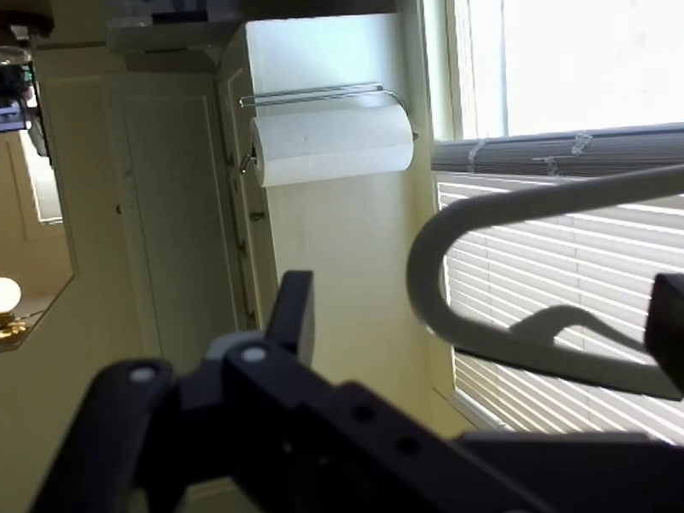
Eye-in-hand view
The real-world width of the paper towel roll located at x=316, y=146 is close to 12.8cm.
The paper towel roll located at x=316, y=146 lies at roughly 114.7cm from the camera.
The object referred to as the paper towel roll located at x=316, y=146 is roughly 30.1cm long.
